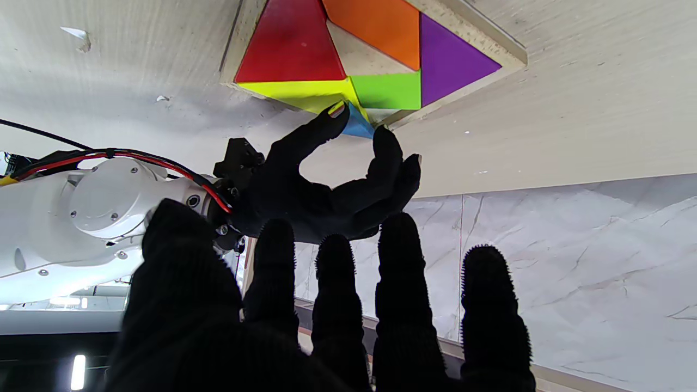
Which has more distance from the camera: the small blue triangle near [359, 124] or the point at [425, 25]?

small blue triangle near [359, 124]

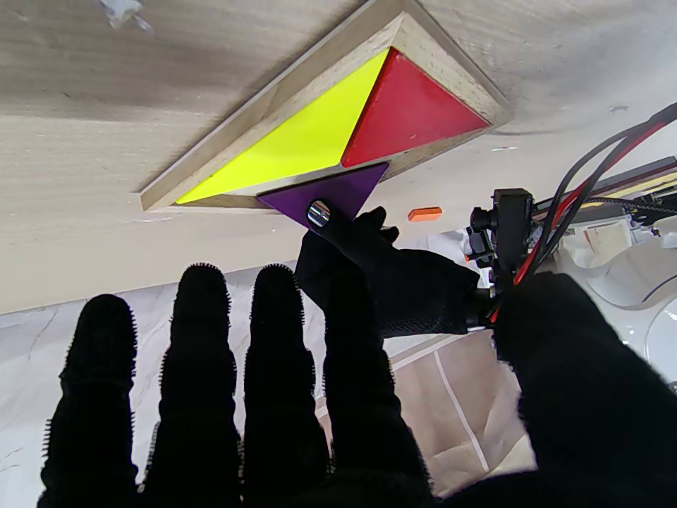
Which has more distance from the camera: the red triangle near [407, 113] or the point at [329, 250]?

point at [329, 250]

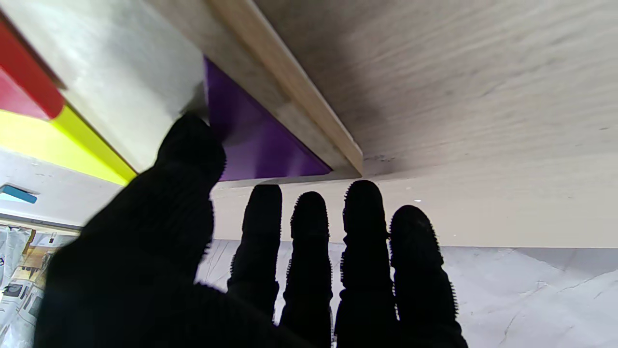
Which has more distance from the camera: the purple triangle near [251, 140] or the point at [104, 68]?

purple triangle near [251, 140]

